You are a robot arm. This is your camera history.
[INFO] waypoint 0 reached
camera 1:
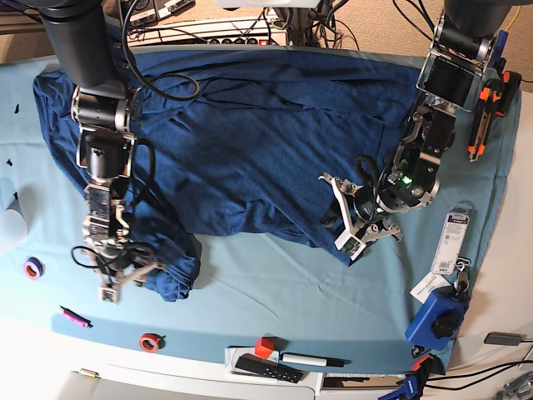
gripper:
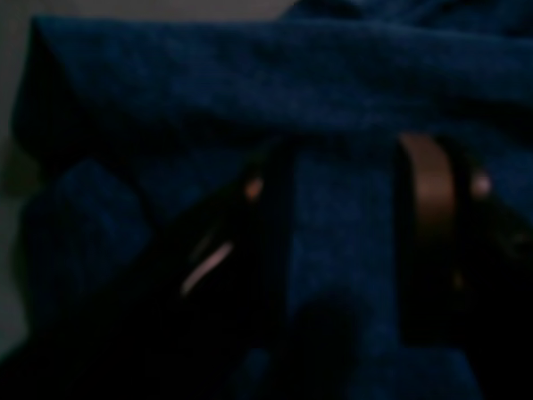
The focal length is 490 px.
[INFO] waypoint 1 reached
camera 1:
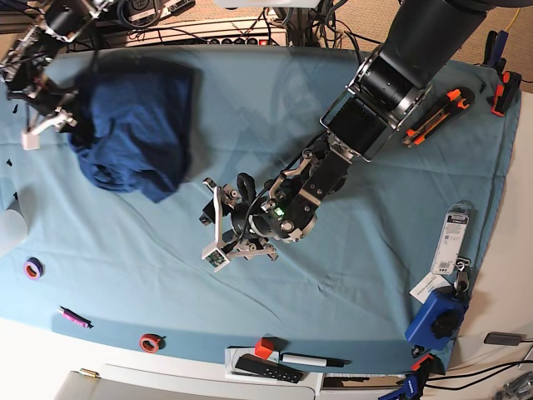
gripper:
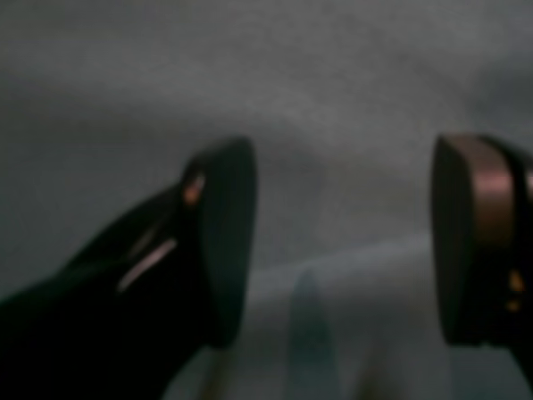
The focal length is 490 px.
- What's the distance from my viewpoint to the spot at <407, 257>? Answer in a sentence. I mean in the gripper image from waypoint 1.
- It's roughly 14.9 centimetres from the lens.
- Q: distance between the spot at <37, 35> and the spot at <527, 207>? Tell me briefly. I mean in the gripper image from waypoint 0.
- About 13.9 centimetres.
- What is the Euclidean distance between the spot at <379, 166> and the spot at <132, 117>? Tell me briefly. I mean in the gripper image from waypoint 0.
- About 6.7 centimetres apart.
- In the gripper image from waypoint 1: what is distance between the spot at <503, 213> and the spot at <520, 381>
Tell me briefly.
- About 9.3 centimetres, straight-line.
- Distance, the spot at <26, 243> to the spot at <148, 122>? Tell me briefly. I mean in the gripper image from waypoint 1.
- 5.2 centimetres
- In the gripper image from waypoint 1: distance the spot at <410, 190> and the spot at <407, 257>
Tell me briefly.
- Looks like 2.2 centimetres.
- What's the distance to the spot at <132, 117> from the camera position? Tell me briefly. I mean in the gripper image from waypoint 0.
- About 13.8 centimetres.
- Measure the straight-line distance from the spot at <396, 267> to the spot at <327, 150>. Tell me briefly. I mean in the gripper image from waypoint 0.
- Looks like 3.8 centimetres.
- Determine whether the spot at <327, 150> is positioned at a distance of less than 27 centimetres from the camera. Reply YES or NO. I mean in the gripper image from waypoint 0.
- YES
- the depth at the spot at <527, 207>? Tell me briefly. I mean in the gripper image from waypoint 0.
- 12.1 centimetres.
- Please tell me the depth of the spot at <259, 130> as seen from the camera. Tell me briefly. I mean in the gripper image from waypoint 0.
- 13.4 centimetres from the camera.
